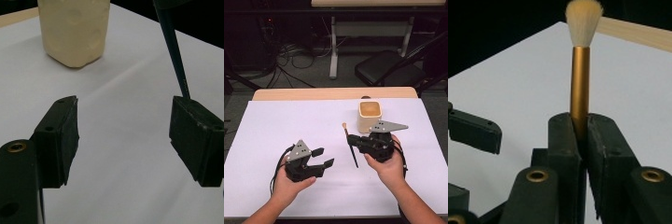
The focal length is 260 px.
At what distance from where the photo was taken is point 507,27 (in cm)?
131.0

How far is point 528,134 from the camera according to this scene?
0.350 m

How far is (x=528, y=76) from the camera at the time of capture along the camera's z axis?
0.464m

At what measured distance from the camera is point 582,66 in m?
0.095

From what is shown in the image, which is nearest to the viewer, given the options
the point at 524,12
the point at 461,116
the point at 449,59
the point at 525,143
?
the point at 461,116

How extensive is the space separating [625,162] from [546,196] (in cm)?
2.7

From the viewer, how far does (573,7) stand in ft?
0.303

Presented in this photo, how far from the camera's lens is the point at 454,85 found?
19.20 inches

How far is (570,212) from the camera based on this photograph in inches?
3.06

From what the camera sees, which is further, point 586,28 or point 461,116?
point 461,116

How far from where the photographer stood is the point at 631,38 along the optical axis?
0.543 m

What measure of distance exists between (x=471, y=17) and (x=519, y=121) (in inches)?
37.06

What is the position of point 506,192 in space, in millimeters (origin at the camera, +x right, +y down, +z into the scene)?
(-59, 89, 285)

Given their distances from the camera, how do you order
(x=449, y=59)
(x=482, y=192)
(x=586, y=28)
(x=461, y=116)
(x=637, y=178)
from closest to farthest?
(x=637, y=178), (x=586, y=28), (x=461, y=116), (x=482, y=192), (x=449, y=59)

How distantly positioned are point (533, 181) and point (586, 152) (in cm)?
3.4

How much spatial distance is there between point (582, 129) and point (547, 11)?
1.491 meters

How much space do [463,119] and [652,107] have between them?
24.8cm

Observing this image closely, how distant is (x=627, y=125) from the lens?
1.072 feet

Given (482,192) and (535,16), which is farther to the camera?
(535,16)

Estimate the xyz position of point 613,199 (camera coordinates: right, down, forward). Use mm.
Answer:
(16, 27, 79)

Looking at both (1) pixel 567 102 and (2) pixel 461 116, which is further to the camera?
(1) pixel 567 102

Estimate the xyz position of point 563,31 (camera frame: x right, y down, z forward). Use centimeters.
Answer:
(0.6, -17.5, 57.9)

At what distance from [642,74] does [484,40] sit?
1.000 metres
